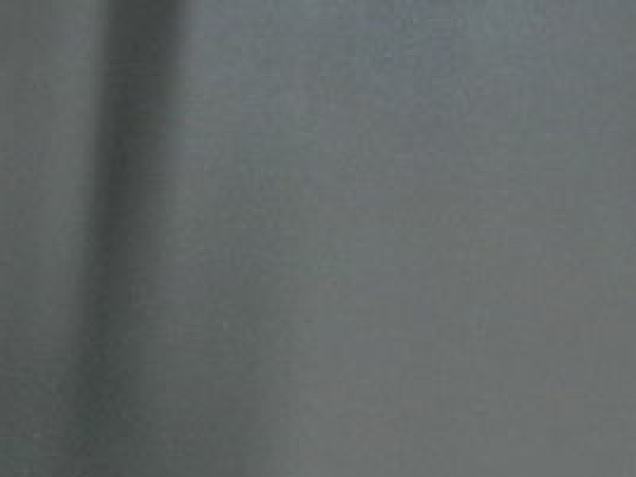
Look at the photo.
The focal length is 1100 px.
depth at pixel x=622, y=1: 0.358 m.
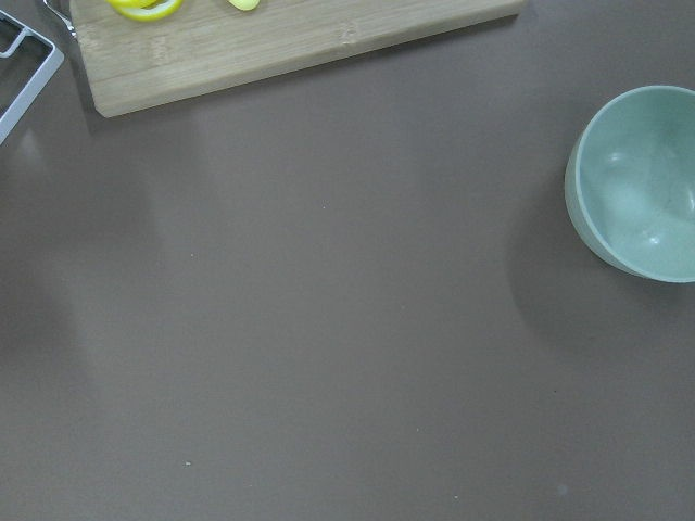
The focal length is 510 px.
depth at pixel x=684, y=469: 0.368 m.
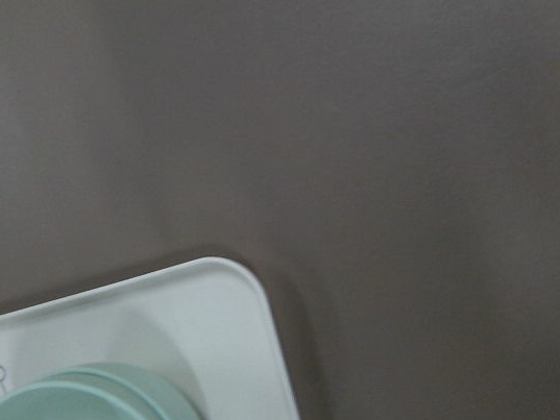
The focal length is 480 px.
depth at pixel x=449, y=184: 0.251 m.
